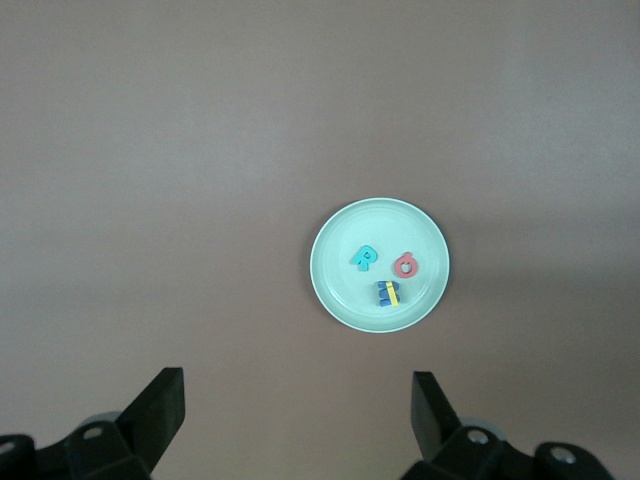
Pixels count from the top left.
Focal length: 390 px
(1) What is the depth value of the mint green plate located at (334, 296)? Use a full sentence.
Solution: The photo places the mint green plate located at (334, 296) at a depth of 23.1 inches.
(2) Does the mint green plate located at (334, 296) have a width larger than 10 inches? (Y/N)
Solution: N
